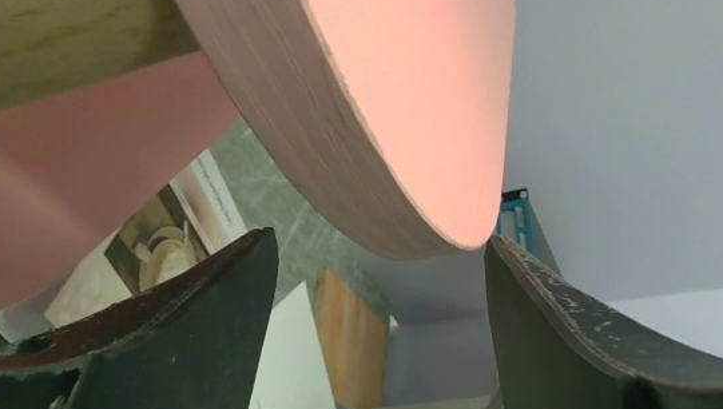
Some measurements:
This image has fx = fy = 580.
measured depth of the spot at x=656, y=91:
25.4 inches
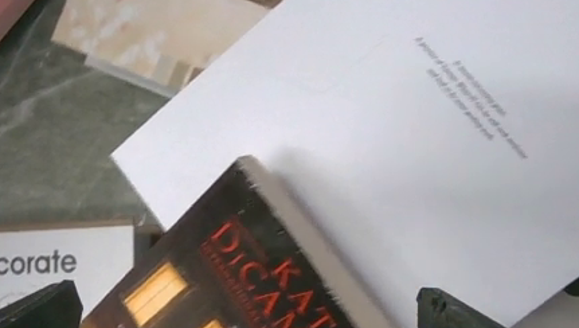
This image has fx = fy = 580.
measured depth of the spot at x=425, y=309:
5.5 inches
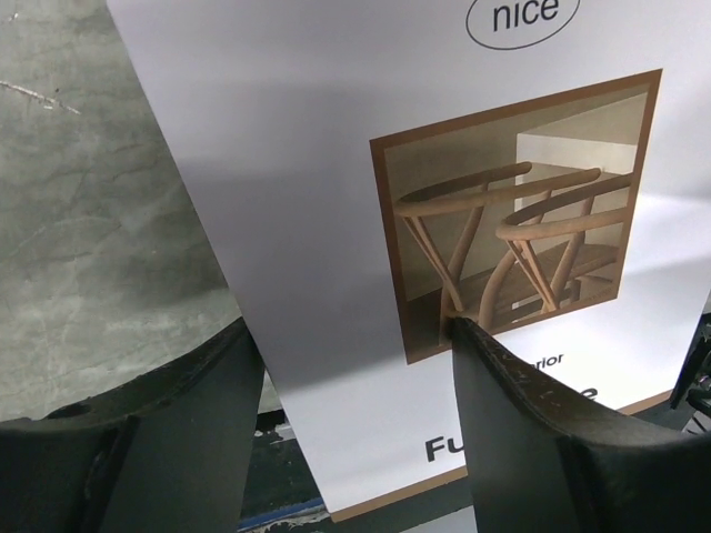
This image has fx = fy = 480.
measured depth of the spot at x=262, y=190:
4.2 inches
